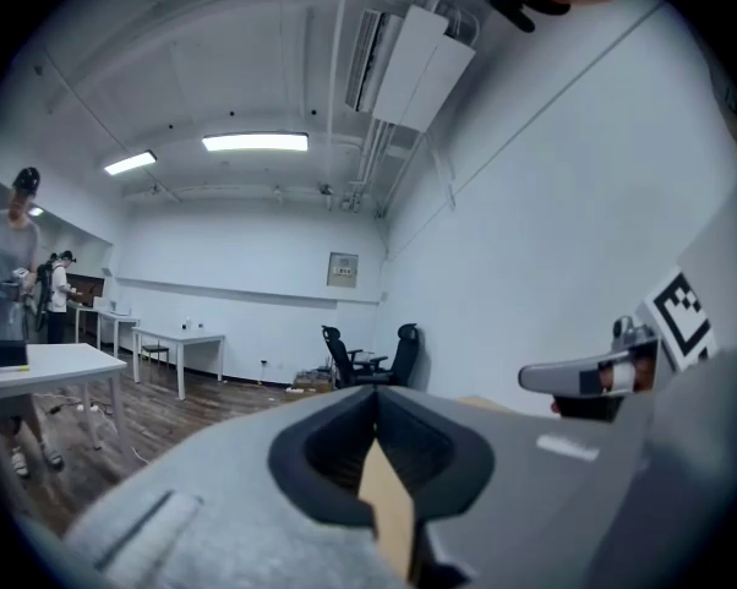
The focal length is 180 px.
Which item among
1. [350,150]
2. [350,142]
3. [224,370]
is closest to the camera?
[350,142]

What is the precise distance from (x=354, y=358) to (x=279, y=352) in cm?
112.0

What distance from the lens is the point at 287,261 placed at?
2600mm

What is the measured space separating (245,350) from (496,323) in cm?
301.8

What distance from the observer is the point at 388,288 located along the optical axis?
264.7 centimetres

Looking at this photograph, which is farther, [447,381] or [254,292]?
[254,292]

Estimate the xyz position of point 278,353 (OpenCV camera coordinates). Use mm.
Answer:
(-1329, 870, 2494)

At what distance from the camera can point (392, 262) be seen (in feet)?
8.51

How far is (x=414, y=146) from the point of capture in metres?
1.60

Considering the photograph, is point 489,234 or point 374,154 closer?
point 489,234

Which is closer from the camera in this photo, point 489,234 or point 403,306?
point 489,234

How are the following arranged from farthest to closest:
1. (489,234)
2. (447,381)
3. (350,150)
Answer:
(350,150), (447,381), (489,234)

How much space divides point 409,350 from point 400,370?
0.610 feet

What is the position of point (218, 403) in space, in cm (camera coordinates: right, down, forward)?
(-171.5, 124.8, 157.5)

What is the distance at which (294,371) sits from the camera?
2.51 metres

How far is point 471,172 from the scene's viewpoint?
3.386 ft

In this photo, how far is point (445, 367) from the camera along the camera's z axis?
1.20 meters

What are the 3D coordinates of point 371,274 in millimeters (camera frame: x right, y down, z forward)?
(48, -305, 2833)

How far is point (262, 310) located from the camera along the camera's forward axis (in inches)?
99.24

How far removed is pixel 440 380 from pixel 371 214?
2.67 m

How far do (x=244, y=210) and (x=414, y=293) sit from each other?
9.581ft

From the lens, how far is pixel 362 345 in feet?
8.81

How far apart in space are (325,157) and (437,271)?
6.743ft
